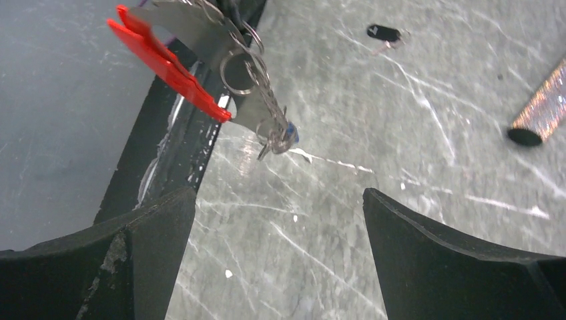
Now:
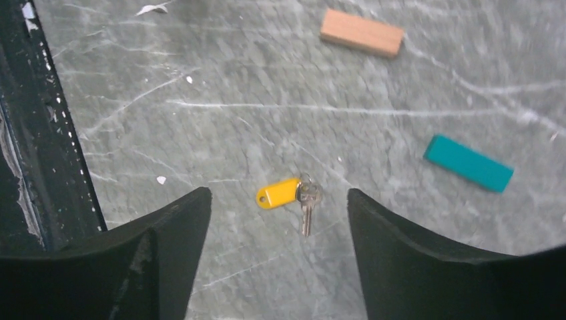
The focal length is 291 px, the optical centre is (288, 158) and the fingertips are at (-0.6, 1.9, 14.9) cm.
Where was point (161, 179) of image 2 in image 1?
[228, 273]
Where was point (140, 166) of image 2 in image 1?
[220, 253]
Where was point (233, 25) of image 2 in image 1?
[349, 202]
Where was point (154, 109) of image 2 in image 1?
[257, 221]
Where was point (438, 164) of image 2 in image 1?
out of view
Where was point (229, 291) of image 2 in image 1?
out of view
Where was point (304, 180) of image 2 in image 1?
out of view
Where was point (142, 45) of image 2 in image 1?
[279, 172]
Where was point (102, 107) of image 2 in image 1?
[225, 193]
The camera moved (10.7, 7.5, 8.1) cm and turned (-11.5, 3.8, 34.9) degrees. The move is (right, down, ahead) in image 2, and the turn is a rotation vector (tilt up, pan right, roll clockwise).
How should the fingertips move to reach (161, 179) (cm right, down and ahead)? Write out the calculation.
Match in image 1: (228, 273)
Lens distortion: small
Without the rotation = (228, 273) rotated by (11.5, -3.8, -34.9) degrees = (269, 231)
Parallax in x = 269 - 161 = 108 px
Pixels from centre = 269 - 288 = -19 px
Depth = (focal length * move right - pixels from centre * move ahead) / parallax = (291 * 10.7 - (-19) * 8.1) / 108 = (3113.7 - (-153.9)) / 108 = 3267.6 / 108 = 30.3 cm
Right of the camera = (x - centre x) * depth / focal length = (161 - 288) * 30.3 / 291 = -13.2 cm
Down from the camera = (y - centre y) * depth / focal length = (179 - 158) * 30.3 / 291 = 2.2 cm
From the fingertips = (right, down, depth) - fingertips = (-13.2, 2.2, 30.3) - (-0.6, 1.9, 14.9) = (-12.6, 0.3, 15.4) cm
If I closed now, would that point be between the fingertips? no
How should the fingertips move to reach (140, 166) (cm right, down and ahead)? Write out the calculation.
Match in image 1: (220, 253)
Lens distortion: small
Without the rotation = (220, 253) rotated by (11.5, -3.8, -34.9) degrees = (252, 222)
Parallax in x = 252 - 140 = 112 px
Pixels from centre = 252 - 288 = -36 px
Depth = (focal length * move right - pixels from centre * move ahead) / parallax = (291 * 10.7 - (-36) * 8.1) / 112 = (3113.7 - (-291.6)) / 112 = 3405.3 / 112 = 30.4 cm
Right of the camera = (x - centre x) * depth / focal length = (140 - 288) * 30.4 / 291 = -15.5 cm
Down from the camera = (y - centre y) * depth / focal length = (166 - 158) * 30.4 / 291 = 0.8 cm
From the fingertips = (right, down, depth) - fingertips = (-15.5, 0.8, 30.4) - (-0.6, 1.9, 14.9) = (-14.9, -1.1, 15.5) cm
If I closed now, would that point be between the fingertips? no
